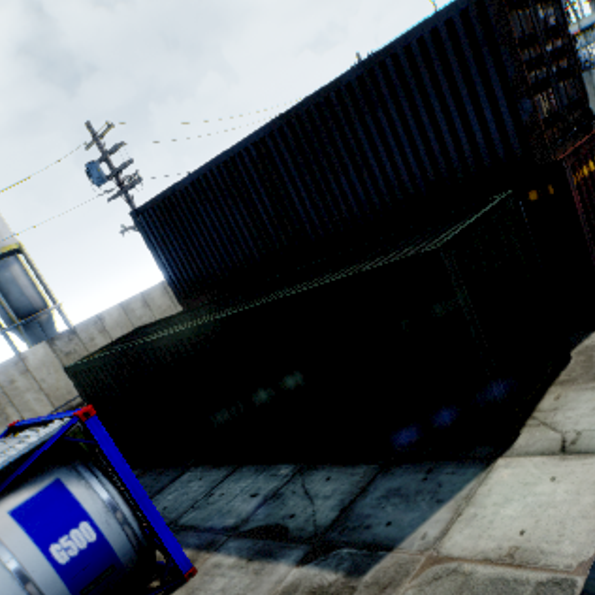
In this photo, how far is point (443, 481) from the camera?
8.09 m

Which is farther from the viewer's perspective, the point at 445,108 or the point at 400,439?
the point at 445,108

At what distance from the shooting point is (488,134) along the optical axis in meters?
11.3

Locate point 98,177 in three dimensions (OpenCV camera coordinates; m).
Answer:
(-7.13, -4.06, 23.72)

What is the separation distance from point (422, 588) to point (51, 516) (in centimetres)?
492

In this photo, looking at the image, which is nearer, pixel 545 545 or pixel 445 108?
pixel 545 545

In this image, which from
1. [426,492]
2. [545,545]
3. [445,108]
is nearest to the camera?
[545,545]

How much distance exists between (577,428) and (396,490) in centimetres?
268

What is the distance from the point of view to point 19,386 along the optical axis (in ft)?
78.8

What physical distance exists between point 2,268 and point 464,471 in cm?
4085

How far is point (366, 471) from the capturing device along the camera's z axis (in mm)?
9458

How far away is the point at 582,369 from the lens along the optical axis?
939 cm

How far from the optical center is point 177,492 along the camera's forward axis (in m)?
12.5

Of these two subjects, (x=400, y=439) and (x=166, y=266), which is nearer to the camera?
(x=400, y=439)

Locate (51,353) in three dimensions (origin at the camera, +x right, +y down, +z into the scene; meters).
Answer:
(-9.86, 2.48, 25.15)

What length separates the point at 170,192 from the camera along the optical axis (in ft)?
57.5

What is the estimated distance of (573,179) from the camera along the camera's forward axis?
10658 mm

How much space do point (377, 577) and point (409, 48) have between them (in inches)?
364

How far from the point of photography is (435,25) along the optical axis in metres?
11.2

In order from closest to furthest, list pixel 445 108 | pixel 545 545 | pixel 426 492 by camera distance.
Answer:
pixel 545 545, pixel 426 492, pixel 445 108

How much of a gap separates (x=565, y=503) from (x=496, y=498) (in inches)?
36.8

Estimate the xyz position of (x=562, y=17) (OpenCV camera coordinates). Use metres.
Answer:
(5.04, -5.11, 12.15)

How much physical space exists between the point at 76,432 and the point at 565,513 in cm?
2063
